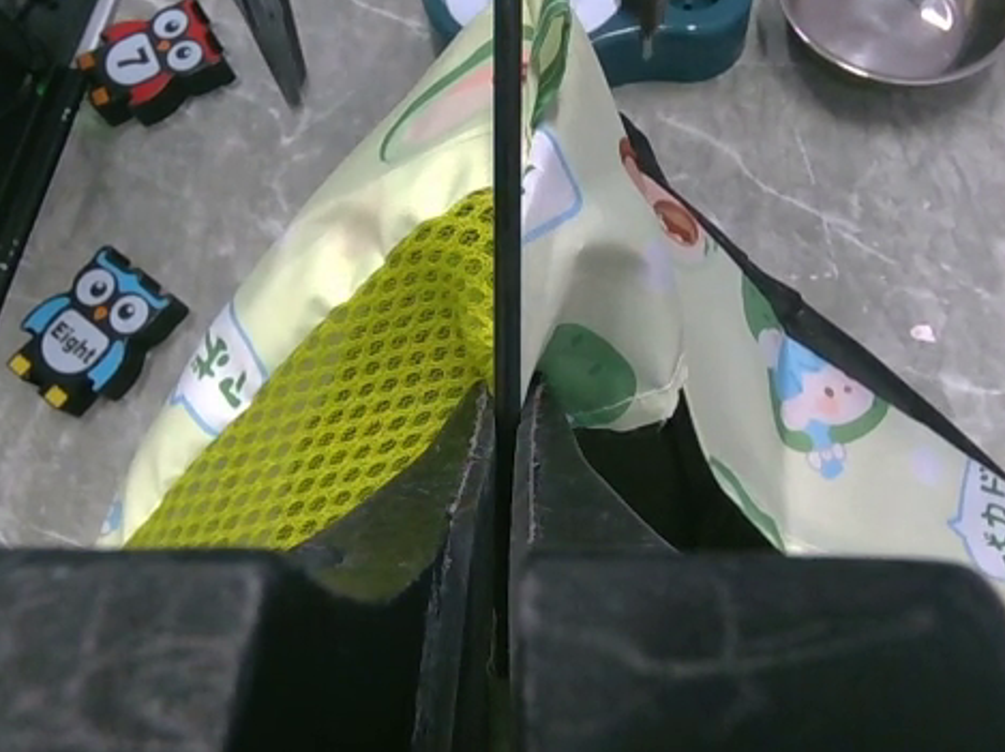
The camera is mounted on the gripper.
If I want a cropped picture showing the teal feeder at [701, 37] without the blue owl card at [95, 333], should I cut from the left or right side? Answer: Left.
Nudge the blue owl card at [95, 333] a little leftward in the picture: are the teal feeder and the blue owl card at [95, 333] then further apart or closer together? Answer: Further apart.
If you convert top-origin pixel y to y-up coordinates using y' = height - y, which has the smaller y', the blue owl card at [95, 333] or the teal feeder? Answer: The blue owl card.
